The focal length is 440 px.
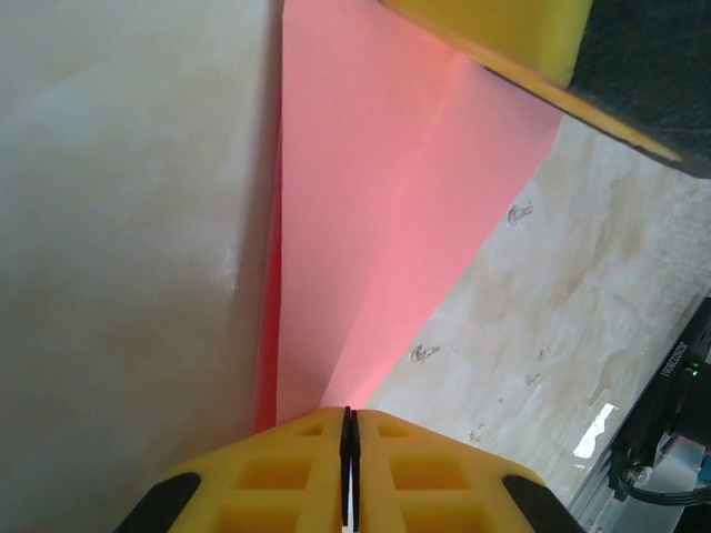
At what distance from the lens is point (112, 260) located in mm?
64

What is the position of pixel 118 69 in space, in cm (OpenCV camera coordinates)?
(-3.1, -2.7, 5.8)

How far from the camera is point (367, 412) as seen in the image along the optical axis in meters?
0.09

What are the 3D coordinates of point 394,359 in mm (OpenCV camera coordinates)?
(11, 22, 107)

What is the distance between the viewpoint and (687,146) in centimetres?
6.0

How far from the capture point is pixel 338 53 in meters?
0.08

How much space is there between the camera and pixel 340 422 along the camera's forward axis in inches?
3.24

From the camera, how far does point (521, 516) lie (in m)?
0.06

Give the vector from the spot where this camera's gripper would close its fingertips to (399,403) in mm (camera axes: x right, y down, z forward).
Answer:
(13, 2, 26)

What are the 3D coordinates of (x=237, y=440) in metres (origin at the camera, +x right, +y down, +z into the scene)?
(-0.022, 0.034, 0.087)

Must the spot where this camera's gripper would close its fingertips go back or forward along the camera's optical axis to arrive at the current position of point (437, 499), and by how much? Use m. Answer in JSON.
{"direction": "back", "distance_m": 0.035}

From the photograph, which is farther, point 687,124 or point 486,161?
point 486,161

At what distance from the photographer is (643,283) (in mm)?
247

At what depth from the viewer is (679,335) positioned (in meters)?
0.35

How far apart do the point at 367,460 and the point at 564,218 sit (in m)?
0.13

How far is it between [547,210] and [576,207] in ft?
0.08

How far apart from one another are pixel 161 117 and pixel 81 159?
0.041 ft

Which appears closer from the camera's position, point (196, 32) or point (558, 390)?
point (196, 32)

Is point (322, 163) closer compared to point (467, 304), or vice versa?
point (322, 163)

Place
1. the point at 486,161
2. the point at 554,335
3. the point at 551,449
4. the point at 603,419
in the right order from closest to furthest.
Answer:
1. the point at 486,161
2. the point at 554,335
3. the point at 551,449
4. the point at 603,419

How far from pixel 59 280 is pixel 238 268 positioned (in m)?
0.03

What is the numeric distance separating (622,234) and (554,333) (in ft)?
0.21

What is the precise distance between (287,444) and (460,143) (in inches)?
3.01

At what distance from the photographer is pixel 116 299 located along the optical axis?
65 mm

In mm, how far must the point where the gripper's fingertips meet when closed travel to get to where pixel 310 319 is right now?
27

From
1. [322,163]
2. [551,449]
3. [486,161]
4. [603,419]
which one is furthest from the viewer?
[603,419]

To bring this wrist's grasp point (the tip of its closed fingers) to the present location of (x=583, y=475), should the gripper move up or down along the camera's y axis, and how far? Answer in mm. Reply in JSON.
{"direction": "down", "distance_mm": 94}
